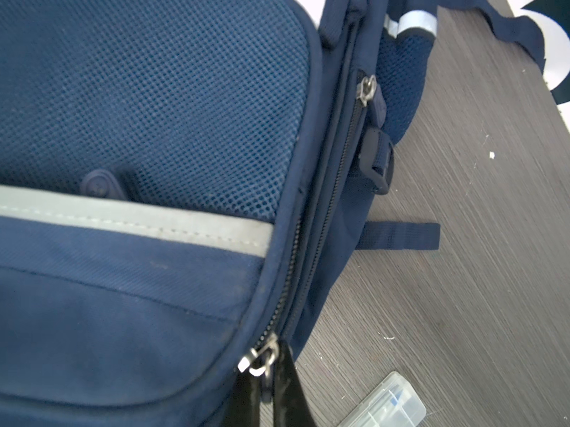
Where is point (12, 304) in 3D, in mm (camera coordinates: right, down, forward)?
(-86, 27, 69)

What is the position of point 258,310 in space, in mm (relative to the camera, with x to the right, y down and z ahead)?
(-9, 29, 76)

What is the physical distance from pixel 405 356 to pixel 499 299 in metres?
0.125

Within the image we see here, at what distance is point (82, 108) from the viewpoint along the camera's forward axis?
80 millimetres

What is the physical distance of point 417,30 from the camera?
194 millimetres

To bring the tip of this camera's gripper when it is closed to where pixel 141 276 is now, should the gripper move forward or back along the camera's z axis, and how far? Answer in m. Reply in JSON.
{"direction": "back", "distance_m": 0.023}

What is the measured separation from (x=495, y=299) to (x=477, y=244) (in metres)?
0.060

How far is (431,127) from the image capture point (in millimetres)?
251

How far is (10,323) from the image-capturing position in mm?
68

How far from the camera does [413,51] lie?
0.652 feet

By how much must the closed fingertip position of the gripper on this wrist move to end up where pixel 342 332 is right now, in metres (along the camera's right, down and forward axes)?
(0.059, 0.052, 0.130)

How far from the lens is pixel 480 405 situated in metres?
0.265

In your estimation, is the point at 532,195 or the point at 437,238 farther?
the point at 532,195

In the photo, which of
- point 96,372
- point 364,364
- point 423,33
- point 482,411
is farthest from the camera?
point 482,411

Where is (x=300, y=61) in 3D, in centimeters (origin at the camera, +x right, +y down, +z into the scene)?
(0.5, -5.0, 8.5)

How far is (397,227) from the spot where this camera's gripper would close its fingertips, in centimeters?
18.4

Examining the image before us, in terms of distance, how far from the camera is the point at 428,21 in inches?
8.00

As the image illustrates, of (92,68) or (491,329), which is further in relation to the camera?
(491,329)

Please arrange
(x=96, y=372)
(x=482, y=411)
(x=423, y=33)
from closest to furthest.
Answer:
1. (x=96, y=372)
2. (x=423, y=33)
3. (x=482, y=411)

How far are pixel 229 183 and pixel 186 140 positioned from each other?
0.069 ft

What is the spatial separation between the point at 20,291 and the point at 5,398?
0.028 metres

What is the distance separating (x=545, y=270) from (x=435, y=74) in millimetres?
239

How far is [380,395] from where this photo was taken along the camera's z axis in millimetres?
226

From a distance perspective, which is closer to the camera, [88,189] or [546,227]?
[88,189]

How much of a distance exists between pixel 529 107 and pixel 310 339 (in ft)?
1.101

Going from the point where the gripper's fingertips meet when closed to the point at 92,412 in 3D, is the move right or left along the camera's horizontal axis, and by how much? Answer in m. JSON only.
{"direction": "left", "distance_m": 0.047}

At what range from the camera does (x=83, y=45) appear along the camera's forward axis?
82mm
